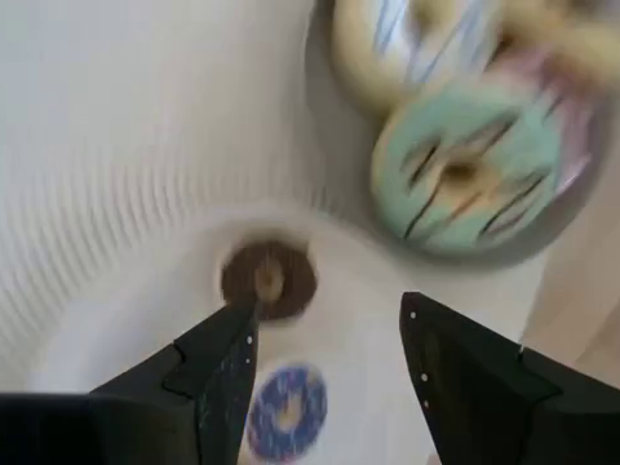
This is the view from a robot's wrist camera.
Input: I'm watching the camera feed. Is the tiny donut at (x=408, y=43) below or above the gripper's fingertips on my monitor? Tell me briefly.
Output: In the photo, the tiny donut at (x=408, y=43) is above the gripper's fingertips.
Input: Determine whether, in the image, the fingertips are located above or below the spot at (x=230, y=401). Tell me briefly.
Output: In the image, the fingertips are above the spot at (x=230, y=401).
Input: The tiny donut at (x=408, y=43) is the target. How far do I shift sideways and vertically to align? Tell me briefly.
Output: Adjust 1.9 in to the right and 2.9 in up.
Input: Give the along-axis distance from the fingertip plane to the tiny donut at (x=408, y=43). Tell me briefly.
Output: 4.3 in.
